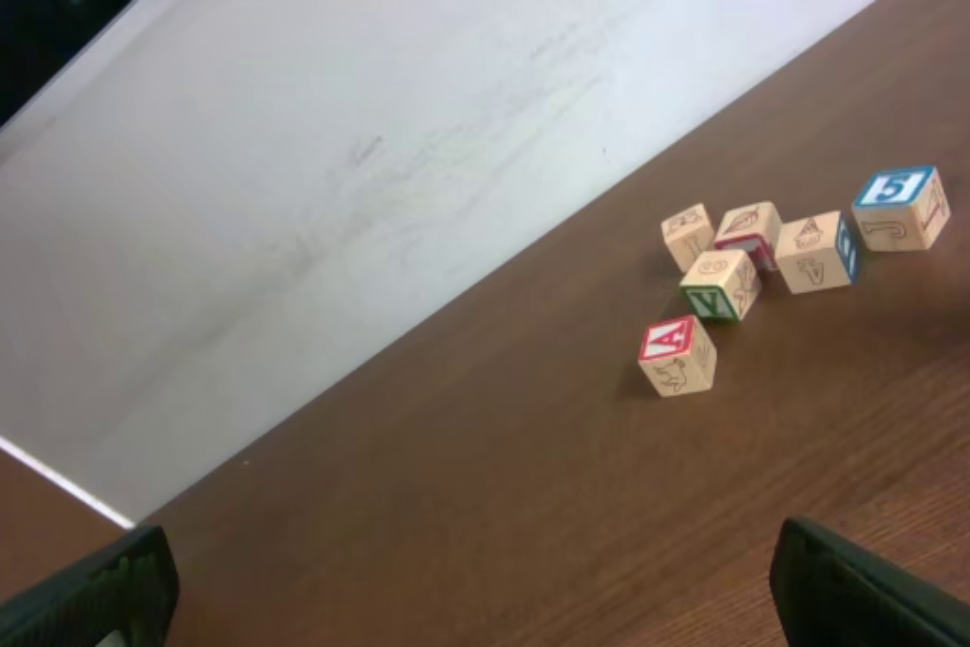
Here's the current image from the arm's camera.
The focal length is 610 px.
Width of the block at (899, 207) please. 4.6 cm
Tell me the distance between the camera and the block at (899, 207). 29.8 cm
